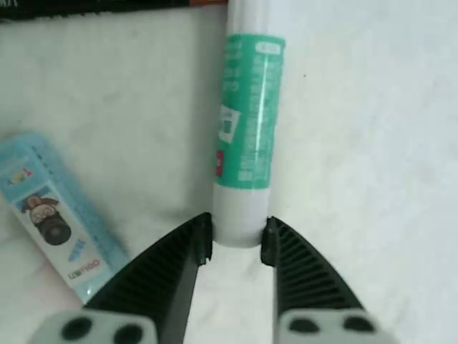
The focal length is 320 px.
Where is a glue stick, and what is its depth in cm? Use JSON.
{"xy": [255, 42], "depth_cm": 10.8}
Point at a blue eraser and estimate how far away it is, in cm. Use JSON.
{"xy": [41, 191], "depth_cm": 11.5}
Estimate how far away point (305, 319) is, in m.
0.077
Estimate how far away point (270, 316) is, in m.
0.142
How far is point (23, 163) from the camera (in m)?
0.112
